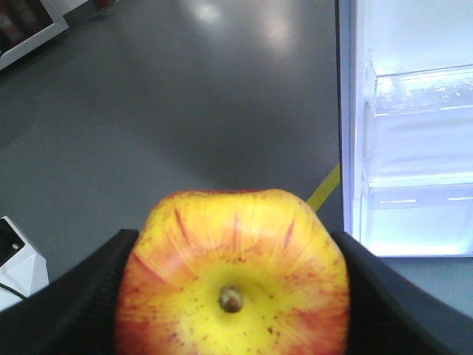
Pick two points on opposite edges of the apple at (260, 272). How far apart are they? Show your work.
True span ≈ 5.7 cm
Opposite edges: (124, 272), (346, 272)
Span in the image = 346 − 124 = 222 px
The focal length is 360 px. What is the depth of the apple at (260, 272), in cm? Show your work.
Distance = focal length × true span ÷ span in the image = 360 × 5.7 ÷ 222 = 9.2 cm
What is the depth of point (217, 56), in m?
2.332
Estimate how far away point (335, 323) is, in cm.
9.0
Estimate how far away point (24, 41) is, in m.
2.754
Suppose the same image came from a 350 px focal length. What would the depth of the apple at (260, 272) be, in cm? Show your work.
Distance = focal length × true span ÷ span in the image = 350 × 5.7 ÷ 222 = 9.0 cm
